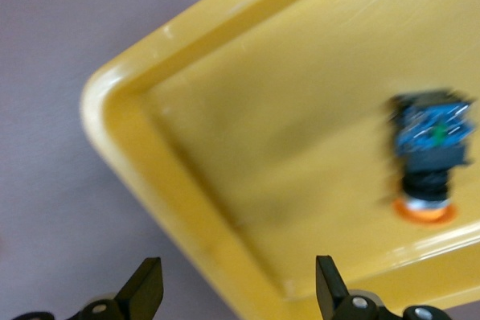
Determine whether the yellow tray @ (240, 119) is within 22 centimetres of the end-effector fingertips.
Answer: Yes.
